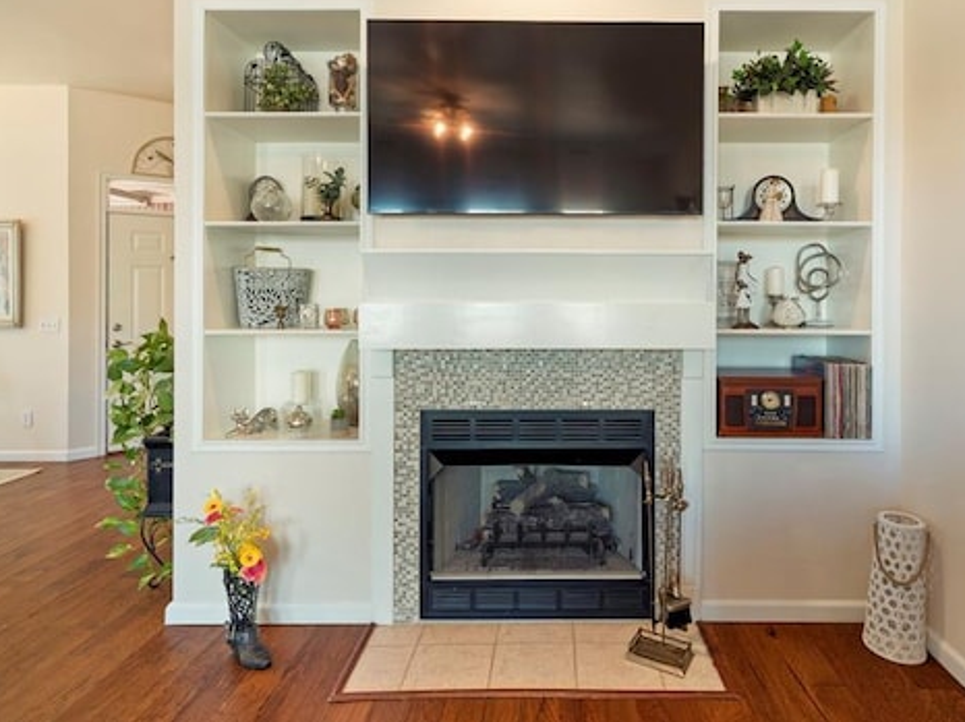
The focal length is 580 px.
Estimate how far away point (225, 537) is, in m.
2.014
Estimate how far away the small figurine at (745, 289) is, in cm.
238.8
